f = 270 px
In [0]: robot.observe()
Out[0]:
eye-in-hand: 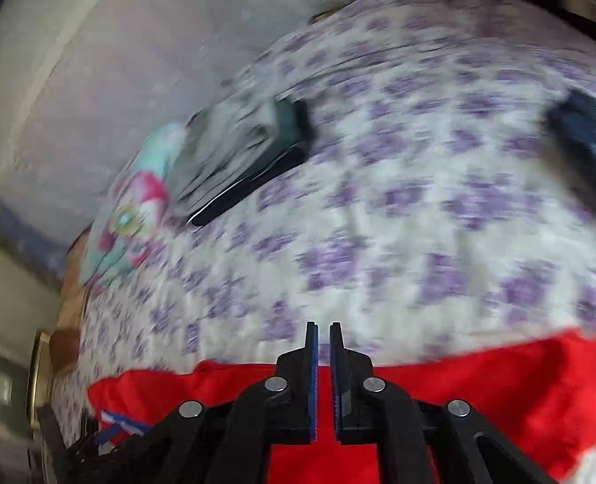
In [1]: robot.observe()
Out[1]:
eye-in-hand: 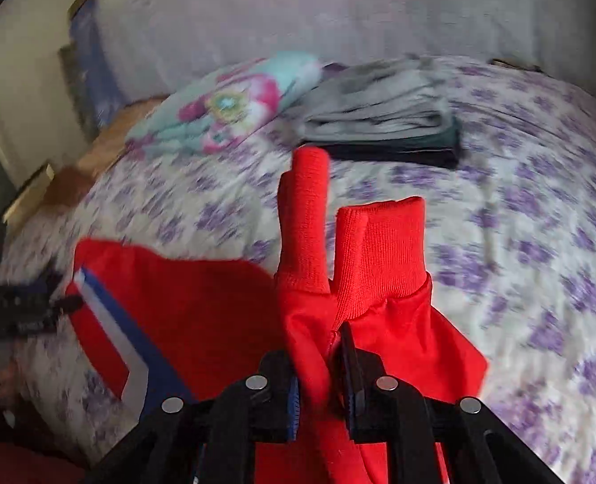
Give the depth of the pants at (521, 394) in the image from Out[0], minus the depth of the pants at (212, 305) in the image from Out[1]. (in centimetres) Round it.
-14 cm
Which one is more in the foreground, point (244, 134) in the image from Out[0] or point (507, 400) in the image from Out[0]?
point (507, 400) in the image from Out[0]
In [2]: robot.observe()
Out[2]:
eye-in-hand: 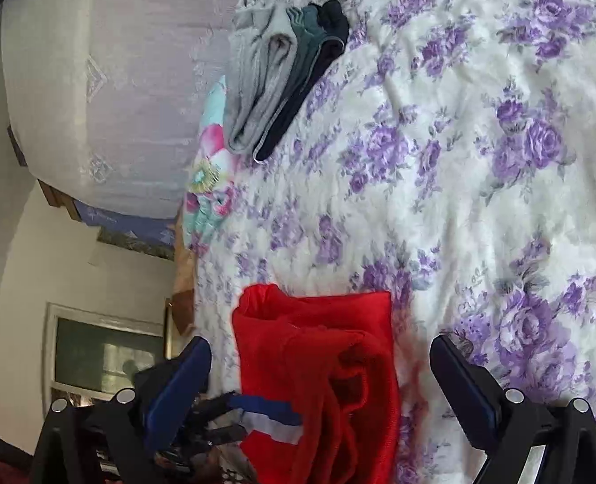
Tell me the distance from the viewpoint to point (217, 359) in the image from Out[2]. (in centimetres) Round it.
51 cm
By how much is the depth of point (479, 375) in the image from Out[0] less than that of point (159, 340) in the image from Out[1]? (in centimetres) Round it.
9 cm
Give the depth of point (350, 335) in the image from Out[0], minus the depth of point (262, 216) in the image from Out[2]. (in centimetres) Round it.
-19 cm
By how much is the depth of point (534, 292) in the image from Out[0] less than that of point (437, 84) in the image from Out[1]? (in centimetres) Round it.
17 cm
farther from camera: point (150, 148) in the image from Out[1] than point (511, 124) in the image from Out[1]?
yes
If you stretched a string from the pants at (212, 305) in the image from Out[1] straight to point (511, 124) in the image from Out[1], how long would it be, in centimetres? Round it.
61 cm
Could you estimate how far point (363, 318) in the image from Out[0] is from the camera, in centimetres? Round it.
22 cm
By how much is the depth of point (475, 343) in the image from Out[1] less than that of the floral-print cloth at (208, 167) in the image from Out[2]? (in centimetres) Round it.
40 cm
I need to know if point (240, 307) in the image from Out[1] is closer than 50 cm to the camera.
yes
